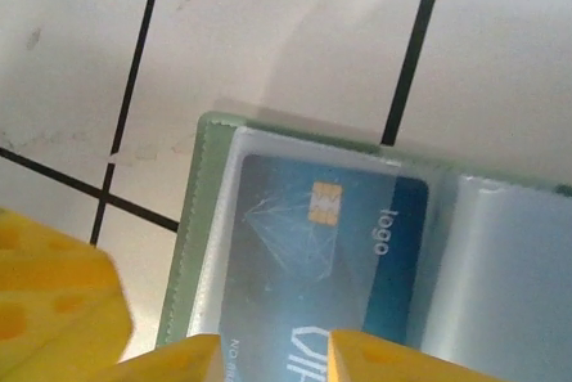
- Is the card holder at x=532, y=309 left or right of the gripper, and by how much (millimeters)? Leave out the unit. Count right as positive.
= +58
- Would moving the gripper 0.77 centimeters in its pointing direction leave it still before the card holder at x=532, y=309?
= yes
